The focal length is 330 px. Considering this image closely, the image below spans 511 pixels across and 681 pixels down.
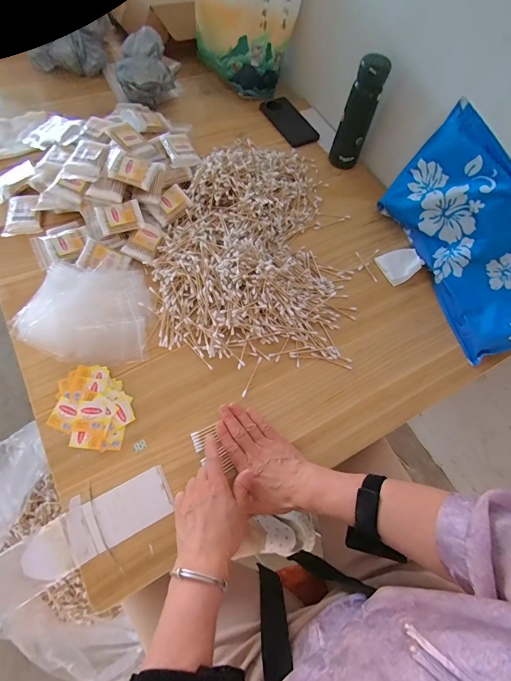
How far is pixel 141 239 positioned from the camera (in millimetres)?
568

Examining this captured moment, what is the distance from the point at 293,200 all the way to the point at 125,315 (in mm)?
385

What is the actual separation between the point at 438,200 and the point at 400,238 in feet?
0.32

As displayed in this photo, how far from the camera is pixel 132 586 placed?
39.7 cm

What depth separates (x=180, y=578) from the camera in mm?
326

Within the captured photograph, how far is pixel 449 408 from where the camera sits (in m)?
0.76

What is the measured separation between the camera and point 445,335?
545mm

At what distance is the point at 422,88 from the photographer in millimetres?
550

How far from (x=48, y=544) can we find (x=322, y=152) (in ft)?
2.68

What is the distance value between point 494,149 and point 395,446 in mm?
727

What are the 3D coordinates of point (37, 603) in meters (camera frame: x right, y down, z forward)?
(-0.446, 0.538, 0.677)

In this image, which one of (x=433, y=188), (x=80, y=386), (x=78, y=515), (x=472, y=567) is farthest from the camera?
(x=433, y=188)

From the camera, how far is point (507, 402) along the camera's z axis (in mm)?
622

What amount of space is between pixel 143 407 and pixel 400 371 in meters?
0.40

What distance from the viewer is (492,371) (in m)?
0.62

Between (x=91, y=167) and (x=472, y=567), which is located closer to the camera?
(x=472, y=567)

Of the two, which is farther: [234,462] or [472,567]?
[234,462]

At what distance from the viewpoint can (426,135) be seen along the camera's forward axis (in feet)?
1.88

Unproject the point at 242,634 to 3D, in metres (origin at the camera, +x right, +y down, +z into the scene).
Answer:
(-0.016, 0.344, 0.386)

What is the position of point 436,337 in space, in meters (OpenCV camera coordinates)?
(0.298, -0.005, 0.544)

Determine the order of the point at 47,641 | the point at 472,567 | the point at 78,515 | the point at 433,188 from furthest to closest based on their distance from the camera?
the point at 47,641, the point at 433,188, the point at 78,515, the point at 472,567

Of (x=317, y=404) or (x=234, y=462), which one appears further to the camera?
(x=317, y=404)

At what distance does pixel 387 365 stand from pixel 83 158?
23.80 inches
